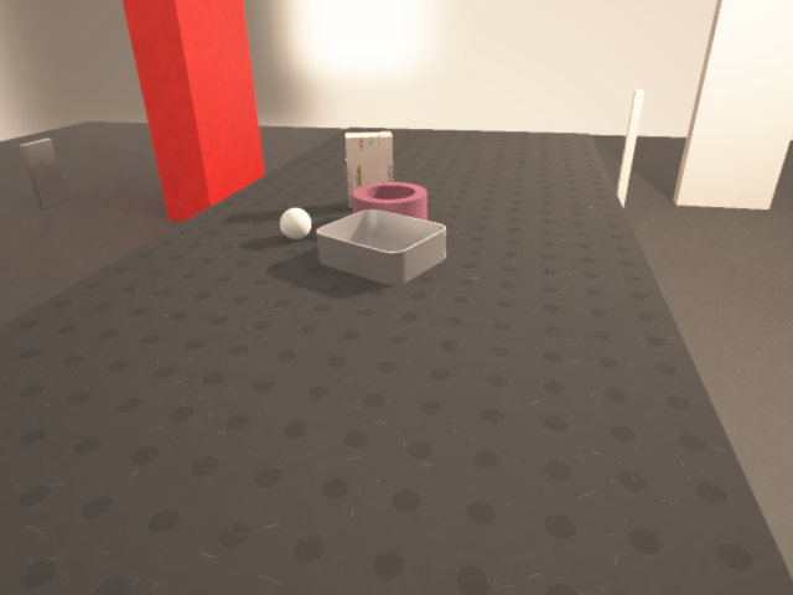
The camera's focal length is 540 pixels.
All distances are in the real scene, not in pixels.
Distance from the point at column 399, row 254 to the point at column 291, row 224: 199 millimeters
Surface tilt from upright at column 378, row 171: 0°
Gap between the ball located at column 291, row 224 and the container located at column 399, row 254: 56 millimeters
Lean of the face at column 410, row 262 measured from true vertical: 0°
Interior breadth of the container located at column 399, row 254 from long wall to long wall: 112 millimeters
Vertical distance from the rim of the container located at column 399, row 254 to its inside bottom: 38 millimeters
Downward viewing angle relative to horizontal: 27°
